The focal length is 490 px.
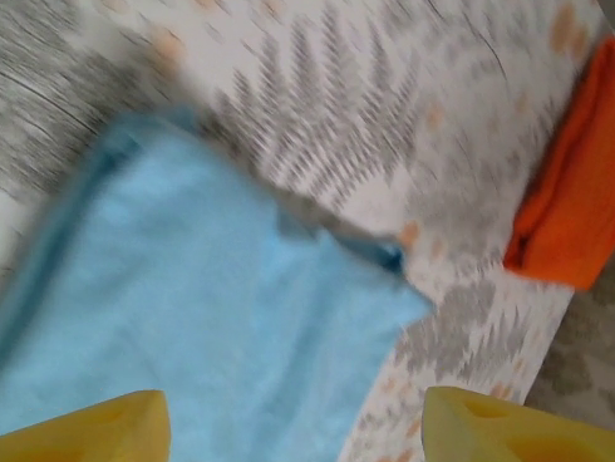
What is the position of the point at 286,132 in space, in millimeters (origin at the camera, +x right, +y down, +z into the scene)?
(-10, -47, 232)

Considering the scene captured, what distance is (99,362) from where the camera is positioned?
17.6 centimetres

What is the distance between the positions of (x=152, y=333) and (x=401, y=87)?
0.188 meters

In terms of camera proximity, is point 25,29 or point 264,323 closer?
point 25,29

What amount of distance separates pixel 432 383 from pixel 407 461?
90 mm

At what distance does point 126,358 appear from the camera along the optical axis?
0.601 feet

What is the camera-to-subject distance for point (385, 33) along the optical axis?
254 mm

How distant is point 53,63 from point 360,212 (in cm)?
18.4

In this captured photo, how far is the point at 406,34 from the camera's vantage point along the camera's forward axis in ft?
0.870

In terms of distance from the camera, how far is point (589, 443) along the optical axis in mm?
69

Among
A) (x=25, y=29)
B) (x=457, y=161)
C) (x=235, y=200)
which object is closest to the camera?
(x=25, y=29)

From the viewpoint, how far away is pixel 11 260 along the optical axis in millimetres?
167

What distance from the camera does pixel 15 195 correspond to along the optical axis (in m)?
0.161

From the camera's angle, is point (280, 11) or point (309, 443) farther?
point (309, 443)

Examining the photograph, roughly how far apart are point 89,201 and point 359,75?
6.03 inches

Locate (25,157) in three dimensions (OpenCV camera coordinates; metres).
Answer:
(-0.094, -0.025, 0.159)

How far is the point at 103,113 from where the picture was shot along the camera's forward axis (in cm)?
17.1

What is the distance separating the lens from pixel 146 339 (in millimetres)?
186

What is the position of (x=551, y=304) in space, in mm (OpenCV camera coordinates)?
(302, 91, 615)

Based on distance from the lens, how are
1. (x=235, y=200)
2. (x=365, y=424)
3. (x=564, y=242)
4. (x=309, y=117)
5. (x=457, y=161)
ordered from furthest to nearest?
1. (x=564, y=242)
2. (x=365, y=424)
3. (x=457, y=161)
4. (x=309, y=117)
5. (x=235, y=200)

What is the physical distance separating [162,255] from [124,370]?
4.9 centimetres

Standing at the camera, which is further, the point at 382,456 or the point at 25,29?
the point at 382,456

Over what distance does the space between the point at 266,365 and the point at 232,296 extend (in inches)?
2.27
